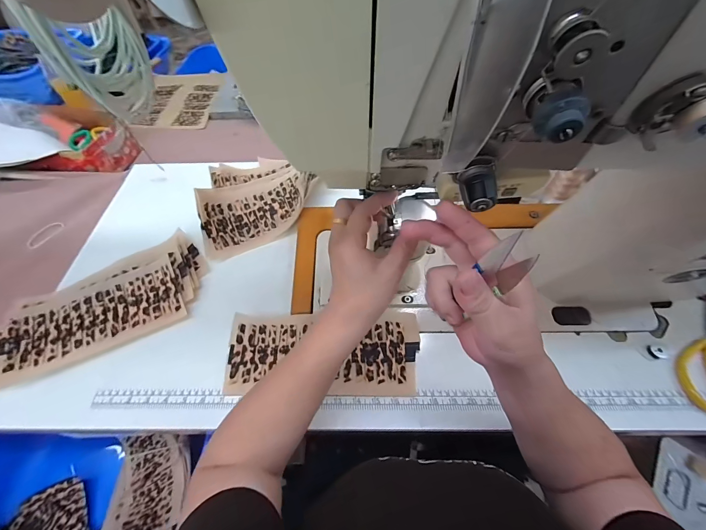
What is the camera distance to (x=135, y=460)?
0.59m

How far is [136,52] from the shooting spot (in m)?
0.17

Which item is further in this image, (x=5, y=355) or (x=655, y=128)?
(x=5, y=355)

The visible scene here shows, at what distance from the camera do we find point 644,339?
1.440 ft

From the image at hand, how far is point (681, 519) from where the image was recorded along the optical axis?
67.9 centimetres

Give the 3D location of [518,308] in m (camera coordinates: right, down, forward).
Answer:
(0.115, 0.030, 0.214)

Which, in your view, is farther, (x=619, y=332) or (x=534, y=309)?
(x=619, y=332)

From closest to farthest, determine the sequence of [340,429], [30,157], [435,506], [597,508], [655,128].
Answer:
1. [655,128]
2. [597,508]
3. [340,429]
4. [435,506]
5. [30,157]

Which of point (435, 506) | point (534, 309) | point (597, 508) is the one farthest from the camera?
point (435, 506)

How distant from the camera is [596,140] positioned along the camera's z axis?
0.582 ft

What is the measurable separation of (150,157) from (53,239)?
0.37m

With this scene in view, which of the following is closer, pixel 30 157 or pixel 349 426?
pixel 349 426

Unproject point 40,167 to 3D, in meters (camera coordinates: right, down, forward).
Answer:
(-0.718, -0.223, 0.706)

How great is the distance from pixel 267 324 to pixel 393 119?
369mm

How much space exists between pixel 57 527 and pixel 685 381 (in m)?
1.03

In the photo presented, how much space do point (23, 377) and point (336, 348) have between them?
0.45m

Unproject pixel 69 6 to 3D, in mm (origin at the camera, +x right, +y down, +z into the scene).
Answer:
(-120, -109, 130)

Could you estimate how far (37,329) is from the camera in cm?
44.2

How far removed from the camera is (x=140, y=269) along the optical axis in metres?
0.50

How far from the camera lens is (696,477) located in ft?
2.37

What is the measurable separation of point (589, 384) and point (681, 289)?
22.0 centimetres

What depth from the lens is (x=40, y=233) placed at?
23.24 inches

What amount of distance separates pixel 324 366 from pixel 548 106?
24.4 cm
